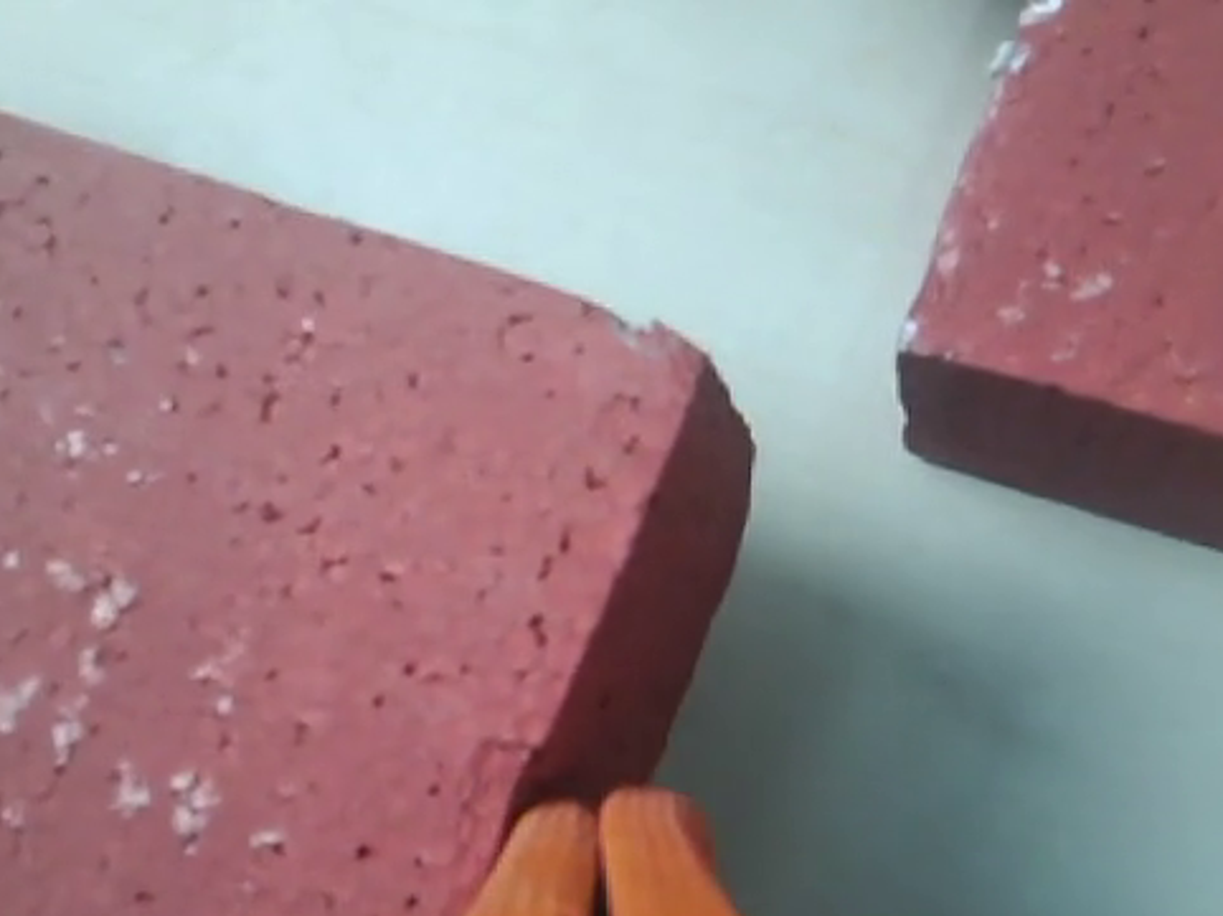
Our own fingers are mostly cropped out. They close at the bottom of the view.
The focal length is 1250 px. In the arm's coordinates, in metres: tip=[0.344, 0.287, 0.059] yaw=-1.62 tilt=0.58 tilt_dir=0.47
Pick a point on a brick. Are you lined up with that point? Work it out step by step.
Brick: at (262, 544)
Where the gripper would land: (745, 834)
Error right in the image ~ -0.035 m
Error up in the image ~ 0.033 m
Image right, in the arm's axes = (cos(yaw), sin(yaw)) = (cos(-1.62), sin(-1.62)) = (-0.049, -0.999)
Image up, in the arm's axes = (-sin(yaw), cos(yaw)) = (0.999, -0.049)
Move = error right * image right + error up * image up = -0.035 * (-0.049, -0.999) + 0.033 * (0.999, -0.049) = (0.035, 0.033) m
Goal = tip + move = (0.344, 0.287) + (0.035, 0.033) = (0.379, 0.320) m
Length of the move = sqrt(0.035**2 + 0.033**2) = 0.048 m
Lined up (within 0.02 m)? 0.048 >= 0.02, so no
